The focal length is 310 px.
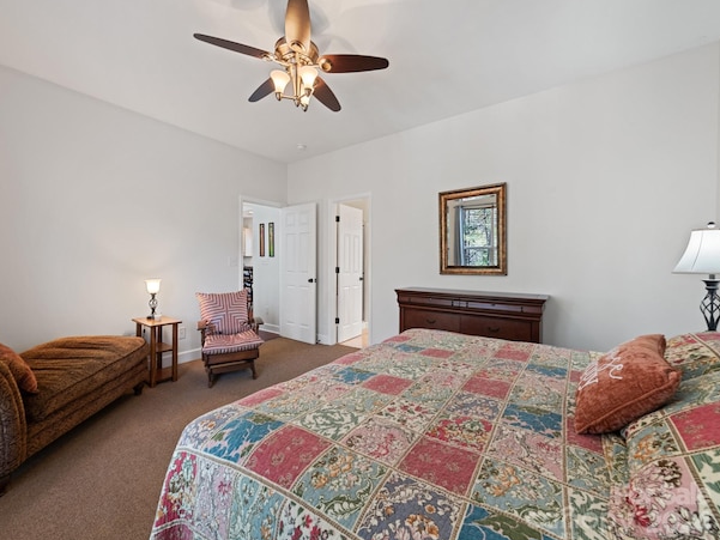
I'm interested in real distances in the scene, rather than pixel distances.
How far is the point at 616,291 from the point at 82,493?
13.1ft

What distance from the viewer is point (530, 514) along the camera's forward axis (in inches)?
26.8

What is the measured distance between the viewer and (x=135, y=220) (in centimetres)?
334

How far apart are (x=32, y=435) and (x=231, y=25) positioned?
9.26 ft

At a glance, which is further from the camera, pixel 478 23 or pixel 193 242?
pixel 193 242

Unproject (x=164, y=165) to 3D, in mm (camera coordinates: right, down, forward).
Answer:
(-2295, -1226, 3561)

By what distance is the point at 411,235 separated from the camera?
3.86 metres

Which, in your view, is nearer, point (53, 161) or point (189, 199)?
point (53, 161)

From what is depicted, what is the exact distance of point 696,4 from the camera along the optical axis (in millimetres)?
1947

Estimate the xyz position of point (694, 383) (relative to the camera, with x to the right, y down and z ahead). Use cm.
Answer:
(99, 34, 94)

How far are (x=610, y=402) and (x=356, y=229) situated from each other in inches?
172

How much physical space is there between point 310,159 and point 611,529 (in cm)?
490

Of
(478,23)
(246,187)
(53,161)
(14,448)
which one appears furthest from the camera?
(246,187)

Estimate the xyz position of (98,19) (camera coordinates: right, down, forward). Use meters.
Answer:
(-1.75, -1.68, 2.01)

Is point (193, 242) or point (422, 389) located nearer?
point (422, 389)

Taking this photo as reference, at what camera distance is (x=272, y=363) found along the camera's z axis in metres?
3.78

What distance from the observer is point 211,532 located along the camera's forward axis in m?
0.91

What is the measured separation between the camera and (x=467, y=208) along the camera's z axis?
3455 mm

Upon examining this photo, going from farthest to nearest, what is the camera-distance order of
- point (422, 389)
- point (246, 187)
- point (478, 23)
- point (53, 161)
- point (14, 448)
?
point (246, 187)
point (53, 161)
point (478, 23)
point (14, 448)
point (422, 389)

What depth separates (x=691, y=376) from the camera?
103 cm

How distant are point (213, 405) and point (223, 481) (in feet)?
6.78

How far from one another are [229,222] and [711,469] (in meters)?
4.52

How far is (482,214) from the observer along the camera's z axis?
3.38 meters
